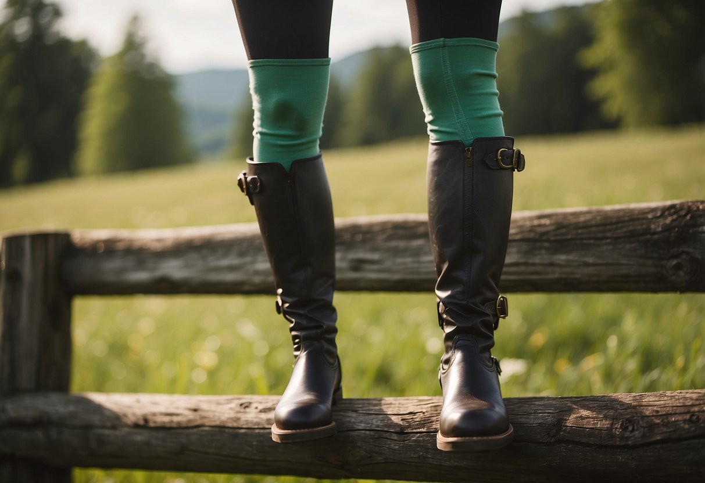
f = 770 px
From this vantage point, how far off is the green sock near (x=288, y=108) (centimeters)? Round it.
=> Looks like 107 cm.
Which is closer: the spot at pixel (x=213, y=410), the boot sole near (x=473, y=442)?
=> Closer: the boot sole near (x=473, y=442)
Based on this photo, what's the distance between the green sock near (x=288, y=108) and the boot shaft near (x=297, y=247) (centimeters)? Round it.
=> roughly 20 cm
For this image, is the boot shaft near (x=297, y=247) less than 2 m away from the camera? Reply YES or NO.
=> YES
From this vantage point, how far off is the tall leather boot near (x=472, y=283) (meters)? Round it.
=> Maybe 1.02 m.
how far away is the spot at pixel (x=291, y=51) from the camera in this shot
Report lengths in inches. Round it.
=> 42 in from the camera.
